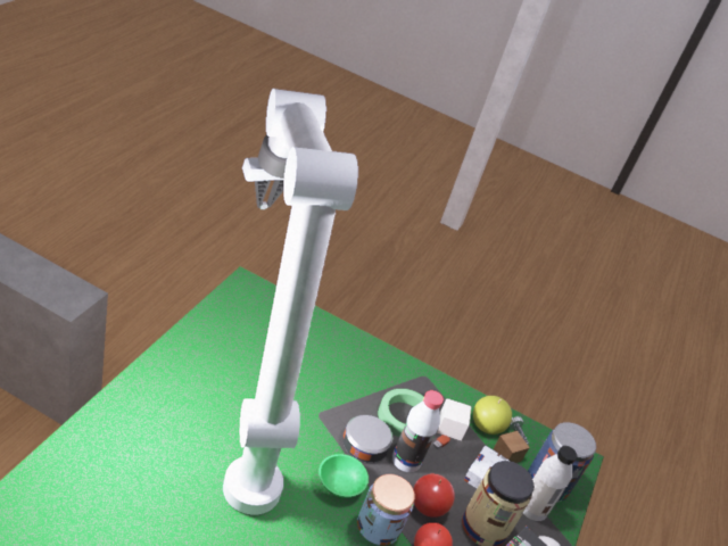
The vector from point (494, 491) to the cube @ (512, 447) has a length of 0.22 metres.
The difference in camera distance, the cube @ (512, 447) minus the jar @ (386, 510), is 0.24 metres.
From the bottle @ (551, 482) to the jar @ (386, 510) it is 0.30 metres.
